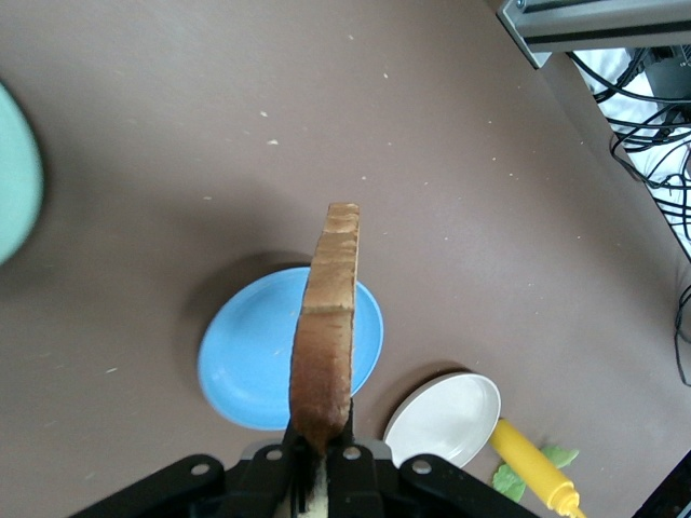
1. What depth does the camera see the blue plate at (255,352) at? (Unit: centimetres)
44.8 cm, roughly.
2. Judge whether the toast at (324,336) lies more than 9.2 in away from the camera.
no
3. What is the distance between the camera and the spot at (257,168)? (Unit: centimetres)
It's about 38.0 cm away.
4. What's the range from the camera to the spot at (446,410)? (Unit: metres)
Depth: 0.620 m.
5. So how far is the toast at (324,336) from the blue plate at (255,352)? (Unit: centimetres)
Around 33.9 cm.
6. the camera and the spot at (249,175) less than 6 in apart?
no
